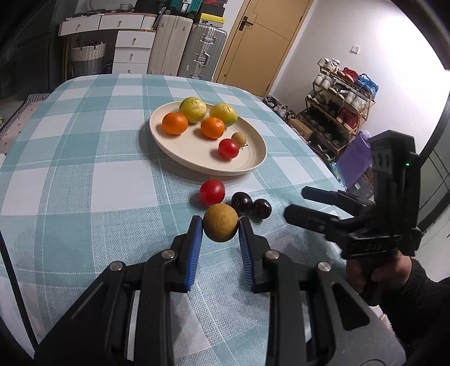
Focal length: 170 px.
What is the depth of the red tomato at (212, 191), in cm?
18.2
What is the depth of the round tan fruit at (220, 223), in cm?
12.2
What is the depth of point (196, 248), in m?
0.094
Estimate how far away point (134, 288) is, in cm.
6.1
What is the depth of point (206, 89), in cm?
48.2
